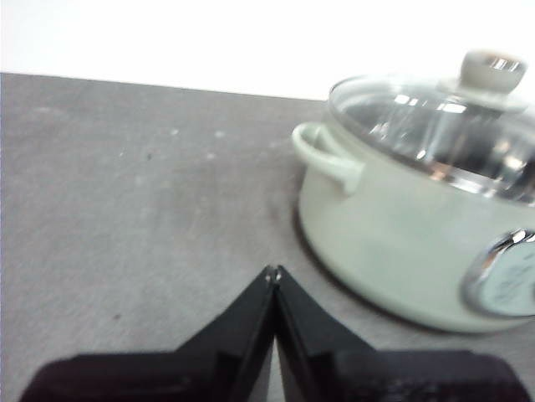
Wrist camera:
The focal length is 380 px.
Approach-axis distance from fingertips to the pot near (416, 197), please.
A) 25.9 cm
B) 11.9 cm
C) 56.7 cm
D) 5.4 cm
B)
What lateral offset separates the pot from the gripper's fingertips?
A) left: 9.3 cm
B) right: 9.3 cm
B)
